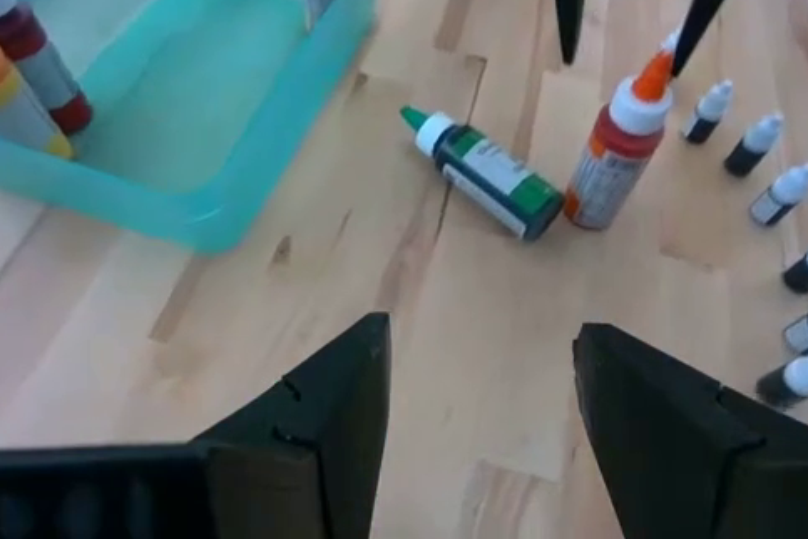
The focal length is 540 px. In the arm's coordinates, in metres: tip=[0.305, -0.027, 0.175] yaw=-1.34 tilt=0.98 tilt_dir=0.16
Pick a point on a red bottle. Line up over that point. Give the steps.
Red bottle: at (618, 158)
Where the gripper would land: (423, 503)
Error right in the image ≈ 0.091 m
Error up in the image ≈ 0.149 m
Image right, in the arm's axes = (cos(yaw), sin(yaw)) = (cos(-1.34), sin(-1.34)) = (0.229, -0.973)
Image up, in the arm's axes = (-sin(yaw), cos(yaw)) = (0.973, 0.229)
Move = error right × image right + error up × image up = 0.091 × (0.229, -0.973) + 0.149 × (0.973, 0.229) = (0.166, -0.054) m
Target = tip + move = (0.305, -0.027) + (0.166, -0.054) = (0.471, -0.081) m
Distance to move = √(0.166² + (-0.054)²) = 0.175 m
Lined up before the move (within 0.02 m)? 0.175 ≥ 0.02, so no
